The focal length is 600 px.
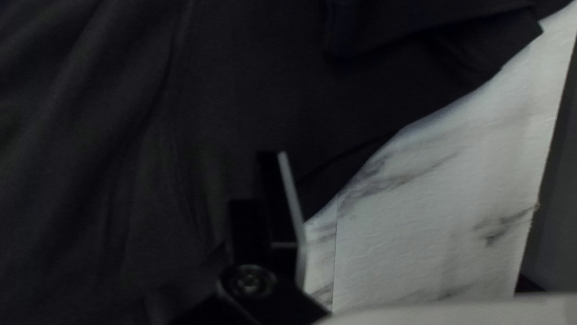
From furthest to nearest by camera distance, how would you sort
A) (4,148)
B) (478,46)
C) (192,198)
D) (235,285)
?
1. (478,46)
2. (192,198)
3. (4,148)
4. (235,285)

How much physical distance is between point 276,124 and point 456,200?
152 mm

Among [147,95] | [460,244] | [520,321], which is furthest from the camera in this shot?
[460,244]

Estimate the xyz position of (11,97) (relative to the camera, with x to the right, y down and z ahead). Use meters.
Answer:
(-0.118, -0.028, 0.240)

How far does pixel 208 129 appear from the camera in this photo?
0.290 m

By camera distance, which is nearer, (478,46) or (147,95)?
(147,95)

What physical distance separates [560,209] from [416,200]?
14.9 cm

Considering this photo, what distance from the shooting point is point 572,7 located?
36.8 centimetres

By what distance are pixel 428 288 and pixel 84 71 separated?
0.927ft

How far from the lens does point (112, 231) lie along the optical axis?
28.5 cm

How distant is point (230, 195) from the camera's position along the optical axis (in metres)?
0.307

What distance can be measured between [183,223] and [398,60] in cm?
13.7

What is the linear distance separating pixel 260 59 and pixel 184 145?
5.5 centimetres

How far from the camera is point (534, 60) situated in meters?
0.374

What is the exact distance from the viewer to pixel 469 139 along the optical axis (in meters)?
0.379

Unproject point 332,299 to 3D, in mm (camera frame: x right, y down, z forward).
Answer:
(27, 87, 387)

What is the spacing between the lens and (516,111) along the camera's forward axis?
0.386 metres

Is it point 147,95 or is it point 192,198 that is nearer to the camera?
point 147,95

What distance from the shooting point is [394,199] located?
374 millimetres

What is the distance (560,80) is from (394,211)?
128mm

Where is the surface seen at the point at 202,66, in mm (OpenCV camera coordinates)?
(-40, -45, 275)

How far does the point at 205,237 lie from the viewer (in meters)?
0.306

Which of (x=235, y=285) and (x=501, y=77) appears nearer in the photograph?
(x=235, y=285)
